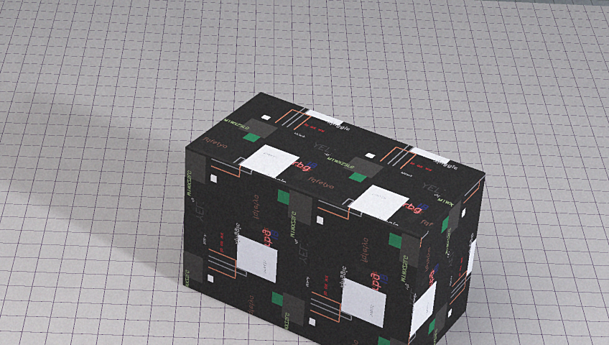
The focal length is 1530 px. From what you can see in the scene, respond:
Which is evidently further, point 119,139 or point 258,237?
point 119,139

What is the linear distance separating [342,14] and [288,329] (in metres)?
0.34

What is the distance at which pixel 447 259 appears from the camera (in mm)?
708

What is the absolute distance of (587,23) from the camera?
103.7 centimetres

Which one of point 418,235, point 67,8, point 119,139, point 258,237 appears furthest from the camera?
point 67,8

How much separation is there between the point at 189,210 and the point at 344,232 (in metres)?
0.09

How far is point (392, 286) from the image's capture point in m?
0.69

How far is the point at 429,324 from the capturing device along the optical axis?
717 millimetres

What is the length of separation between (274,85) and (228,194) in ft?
0.76

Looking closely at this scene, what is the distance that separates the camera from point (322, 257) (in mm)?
704

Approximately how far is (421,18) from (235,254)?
13.65 inches

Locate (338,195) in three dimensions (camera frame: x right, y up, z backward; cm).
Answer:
(1.5, -1.1, -69.0)

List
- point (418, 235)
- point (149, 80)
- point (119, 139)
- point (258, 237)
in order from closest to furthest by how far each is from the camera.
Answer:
point (418, 235) → point (258, 237) → point (119, 139) → point (149, 80)

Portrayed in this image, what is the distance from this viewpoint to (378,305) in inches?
27.50

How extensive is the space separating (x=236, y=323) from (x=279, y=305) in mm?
24

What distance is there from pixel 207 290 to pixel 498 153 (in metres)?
0.22

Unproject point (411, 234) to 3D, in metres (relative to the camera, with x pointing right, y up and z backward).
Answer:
(0.047, -0.027, -0.669)

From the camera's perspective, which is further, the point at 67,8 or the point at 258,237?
the point at 67,8

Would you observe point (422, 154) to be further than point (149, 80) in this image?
No

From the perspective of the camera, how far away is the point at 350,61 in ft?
3.19

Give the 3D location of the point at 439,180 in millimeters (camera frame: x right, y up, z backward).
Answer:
(62, -4, -705)

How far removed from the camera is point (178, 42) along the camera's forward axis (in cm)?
97.9

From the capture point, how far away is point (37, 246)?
78.4 centimetres
